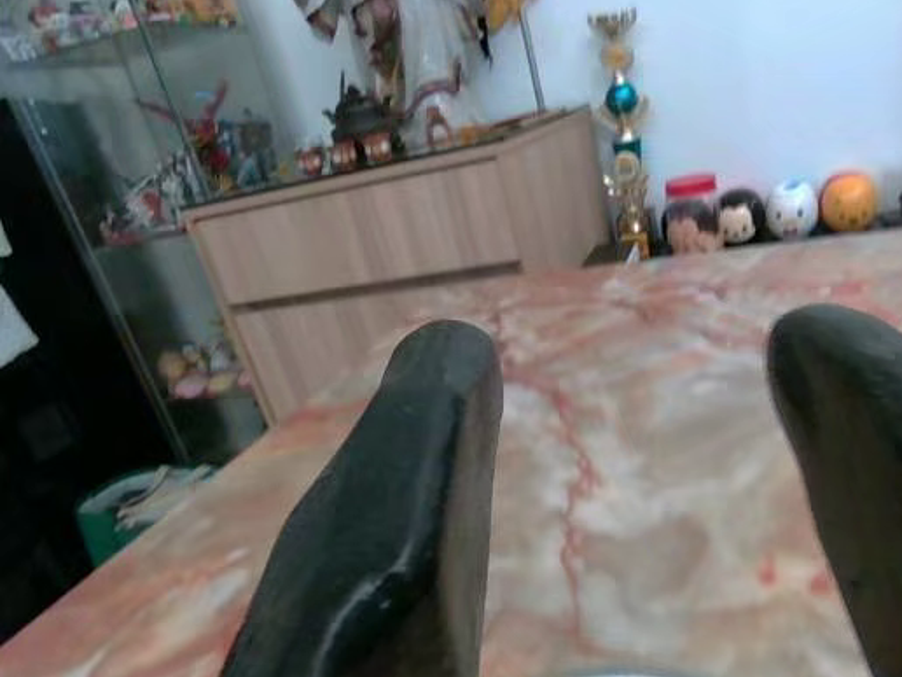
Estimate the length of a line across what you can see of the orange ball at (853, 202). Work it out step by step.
Physical size ≈ 9.8 cm
Endpoints: (822, 202), (876, 202)
Size in the image = 876 - 822 = 54 px
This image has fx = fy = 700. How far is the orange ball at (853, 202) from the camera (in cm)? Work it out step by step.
Depth = focal length × physical size / size in the image = 700 × 9.8 / 54 = 127.0 cm
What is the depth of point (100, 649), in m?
0.382
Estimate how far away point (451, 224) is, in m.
1.032
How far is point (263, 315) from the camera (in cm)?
119.7
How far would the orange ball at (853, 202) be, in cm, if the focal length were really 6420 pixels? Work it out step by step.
Depth = focal length × physical size / size in the image = 6420 × 9.8 / 54 = 1165.1 cm
